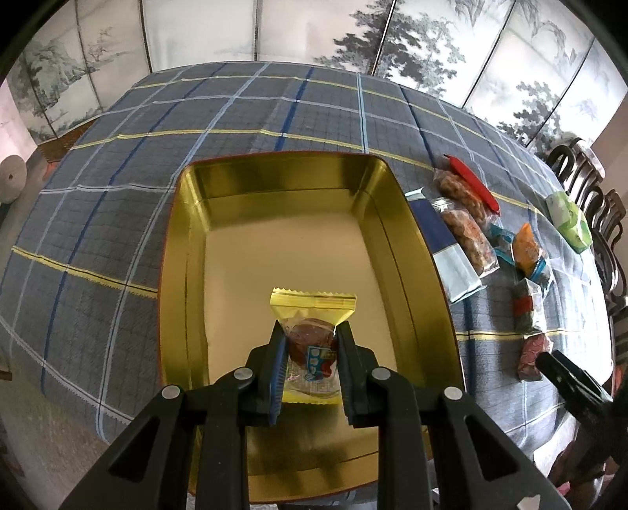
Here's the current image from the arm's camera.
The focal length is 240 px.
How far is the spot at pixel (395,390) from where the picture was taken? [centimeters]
6.7

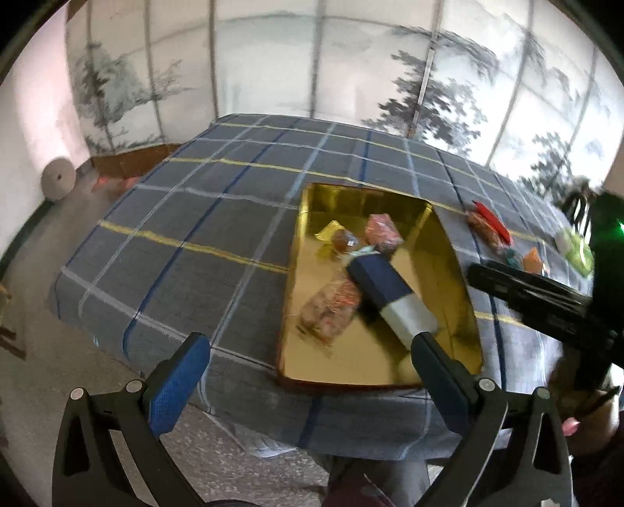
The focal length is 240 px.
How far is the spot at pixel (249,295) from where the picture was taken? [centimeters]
23.8

